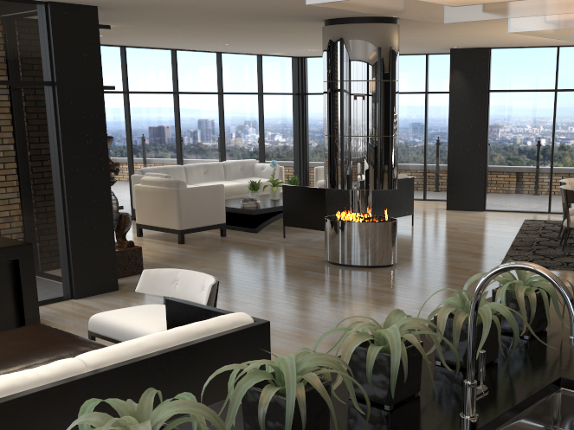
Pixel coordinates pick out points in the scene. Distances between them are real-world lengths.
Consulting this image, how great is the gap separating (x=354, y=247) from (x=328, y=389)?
22.9 ft

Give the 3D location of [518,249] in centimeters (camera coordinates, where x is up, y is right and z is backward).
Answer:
(-43, 294, -953)

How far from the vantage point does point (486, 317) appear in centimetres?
212

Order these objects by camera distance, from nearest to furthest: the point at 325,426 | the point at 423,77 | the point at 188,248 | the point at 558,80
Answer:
the point at 325,426 < the point at 188,248 < the point at 558,80 < the point at 423,77

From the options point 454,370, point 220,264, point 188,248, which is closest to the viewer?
point 454,370

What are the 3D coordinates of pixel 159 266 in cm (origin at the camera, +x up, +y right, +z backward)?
(-61, -147, -900)

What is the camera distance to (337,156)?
8652 mm

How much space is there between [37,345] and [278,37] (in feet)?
24.0

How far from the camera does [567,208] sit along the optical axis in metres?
9.28

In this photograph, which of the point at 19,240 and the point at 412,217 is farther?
the point at 412,217

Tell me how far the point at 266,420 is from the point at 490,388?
706 millimetres

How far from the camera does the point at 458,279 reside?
8.04 m

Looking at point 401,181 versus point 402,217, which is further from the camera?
point 402,217

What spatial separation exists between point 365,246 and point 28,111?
374 centimetres

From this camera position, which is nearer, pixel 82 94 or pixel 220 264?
pixel 82 94

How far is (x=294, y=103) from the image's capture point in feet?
50.4

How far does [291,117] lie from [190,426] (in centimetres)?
1369

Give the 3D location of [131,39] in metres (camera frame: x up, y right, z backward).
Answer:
(2.46, -2.18, -11.23)

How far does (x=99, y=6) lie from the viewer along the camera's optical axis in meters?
7.52

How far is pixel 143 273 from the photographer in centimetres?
561

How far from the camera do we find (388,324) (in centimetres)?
202

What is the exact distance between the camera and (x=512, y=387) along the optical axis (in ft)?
6.69

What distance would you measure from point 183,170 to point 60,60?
5.83 metres
